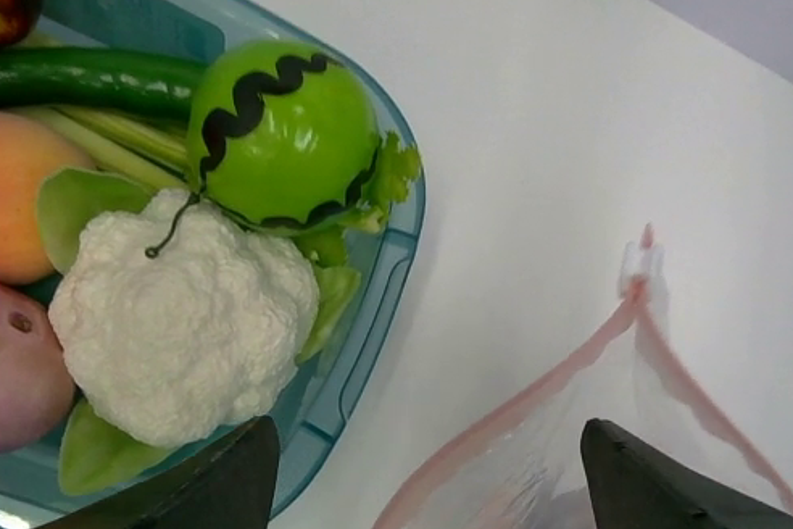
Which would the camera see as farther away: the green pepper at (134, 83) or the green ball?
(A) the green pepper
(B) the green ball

(A)

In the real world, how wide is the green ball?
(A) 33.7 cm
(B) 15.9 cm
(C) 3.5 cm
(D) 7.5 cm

(D)

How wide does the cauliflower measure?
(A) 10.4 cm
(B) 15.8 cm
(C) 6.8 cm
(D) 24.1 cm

(A)

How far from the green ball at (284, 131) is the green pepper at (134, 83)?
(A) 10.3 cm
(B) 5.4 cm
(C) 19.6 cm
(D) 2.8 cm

(A)

